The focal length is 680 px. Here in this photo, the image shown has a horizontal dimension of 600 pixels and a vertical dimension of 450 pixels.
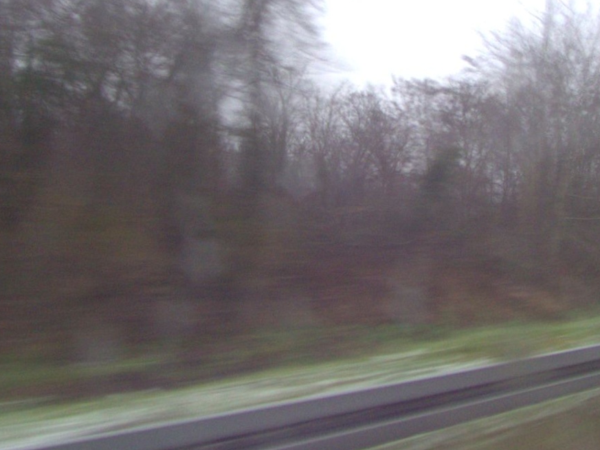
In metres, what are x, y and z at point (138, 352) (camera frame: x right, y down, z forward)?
(-2.44, 1.87, 10.42)

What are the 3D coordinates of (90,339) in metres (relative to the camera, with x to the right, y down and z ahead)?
(-3.09, 1.64, 10.20)

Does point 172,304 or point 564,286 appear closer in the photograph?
point 172,304

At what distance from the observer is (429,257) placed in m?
15.3

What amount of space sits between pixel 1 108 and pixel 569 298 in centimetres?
1608

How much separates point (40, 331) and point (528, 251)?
47.2 ft

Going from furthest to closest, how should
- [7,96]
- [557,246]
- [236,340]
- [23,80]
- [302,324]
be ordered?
1. [557,246]
2. [7,96]
3. [23,80]
4. [302,324]
5. [236,340]

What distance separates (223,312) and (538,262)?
1070cm

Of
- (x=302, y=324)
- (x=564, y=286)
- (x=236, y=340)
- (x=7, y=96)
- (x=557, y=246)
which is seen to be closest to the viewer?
(x=236, y=340)

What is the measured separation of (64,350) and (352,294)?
6288mm

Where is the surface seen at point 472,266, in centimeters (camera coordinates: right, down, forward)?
(463, 106, 1804)

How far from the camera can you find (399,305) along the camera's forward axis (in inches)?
564

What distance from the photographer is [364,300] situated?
14.1 meters

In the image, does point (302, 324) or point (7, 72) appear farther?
point (7, 72)

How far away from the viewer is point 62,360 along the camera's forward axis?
9734 mm

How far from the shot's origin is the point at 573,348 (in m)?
7.22

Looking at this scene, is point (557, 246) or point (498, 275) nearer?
point (498, 275)

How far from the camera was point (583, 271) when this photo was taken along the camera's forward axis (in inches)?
901

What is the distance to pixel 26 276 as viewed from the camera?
10.4 meters

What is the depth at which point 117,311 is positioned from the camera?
37.9ft

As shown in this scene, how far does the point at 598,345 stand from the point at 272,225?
7206mm

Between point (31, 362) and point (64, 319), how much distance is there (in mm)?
2479

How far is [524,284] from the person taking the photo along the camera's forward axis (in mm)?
17195
